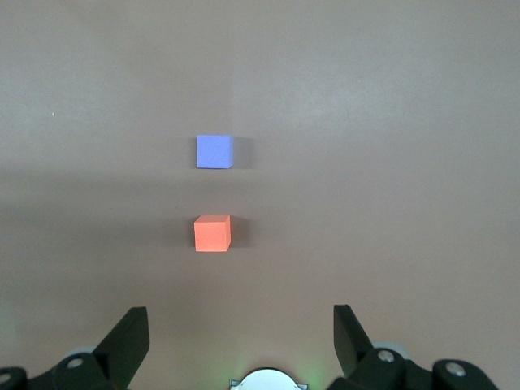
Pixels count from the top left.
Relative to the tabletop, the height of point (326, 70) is 0.0 centimetres.
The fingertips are 49.5 centimetres off the tabletop.
